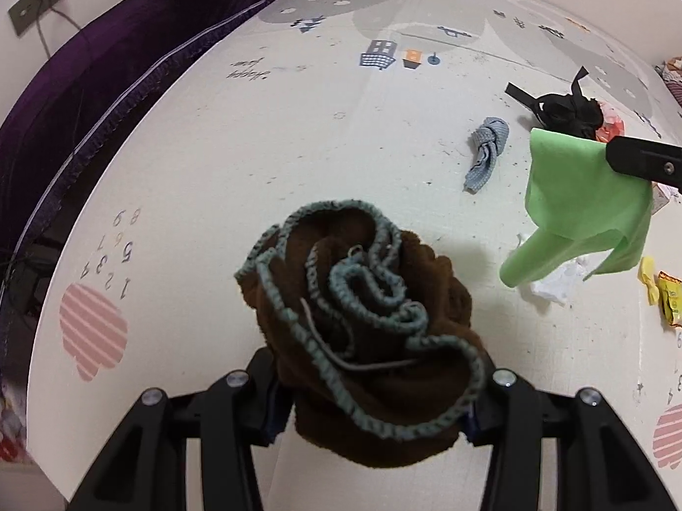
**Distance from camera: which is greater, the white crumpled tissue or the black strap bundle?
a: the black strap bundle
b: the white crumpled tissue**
a

